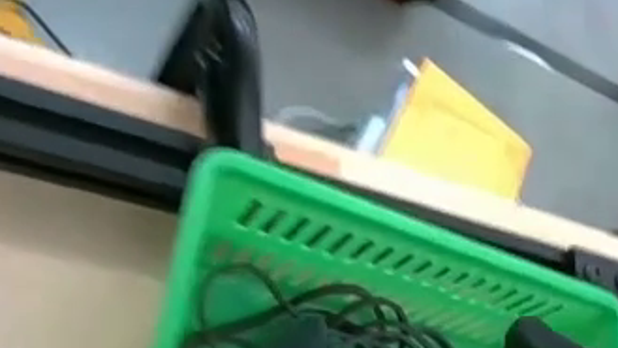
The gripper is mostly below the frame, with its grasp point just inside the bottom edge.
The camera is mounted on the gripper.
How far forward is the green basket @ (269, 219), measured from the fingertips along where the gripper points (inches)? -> 2.7 in
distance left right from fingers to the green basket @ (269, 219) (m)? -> Left by 0.039 m
